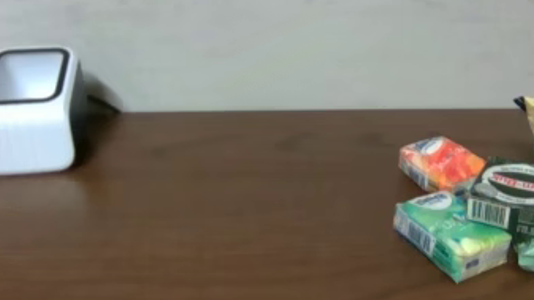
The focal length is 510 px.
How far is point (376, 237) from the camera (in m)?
0.41
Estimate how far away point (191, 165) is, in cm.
50.0
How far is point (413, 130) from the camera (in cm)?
57.5
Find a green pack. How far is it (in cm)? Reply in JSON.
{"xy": [463, 245], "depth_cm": 35.6}
